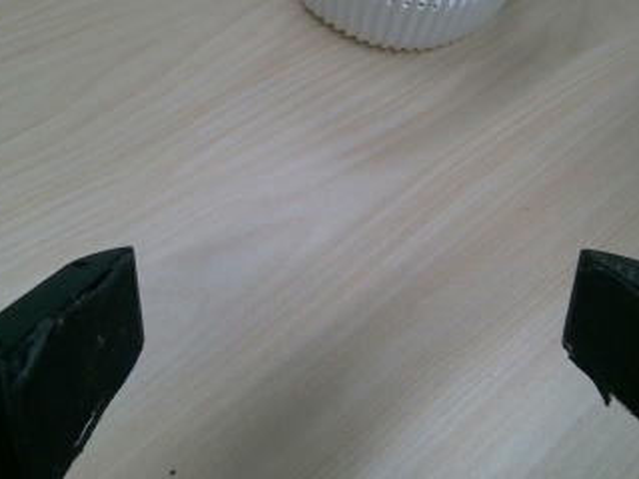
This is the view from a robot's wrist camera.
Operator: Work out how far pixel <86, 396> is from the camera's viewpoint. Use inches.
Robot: 3 in.
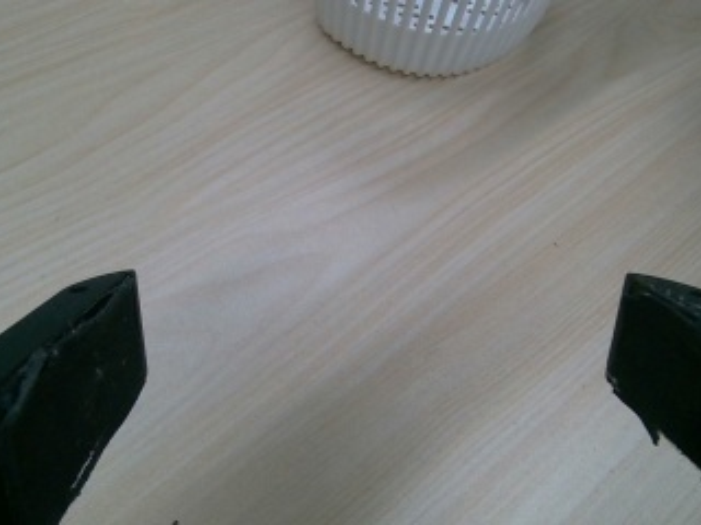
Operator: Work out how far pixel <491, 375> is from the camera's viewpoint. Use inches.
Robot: 8 in.
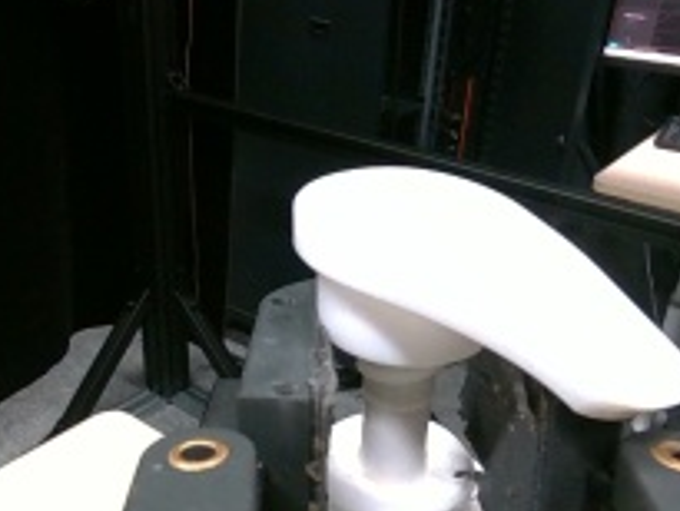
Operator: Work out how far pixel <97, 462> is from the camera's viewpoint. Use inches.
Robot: 25 in.
